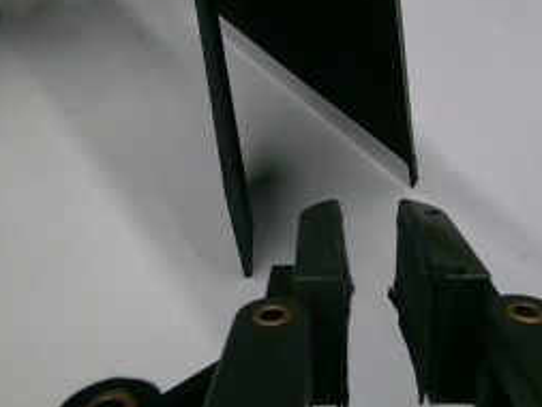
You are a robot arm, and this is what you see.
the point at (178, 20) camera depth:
30.8 cm
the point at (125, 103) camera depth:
27.9 cm
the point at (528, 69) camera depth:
25.3 cm
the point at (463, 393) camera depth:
7.7 cm
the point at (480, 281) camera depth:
7.2 cm
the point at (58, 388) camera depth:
20.4 cm
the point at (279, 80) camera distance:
27.2 cm
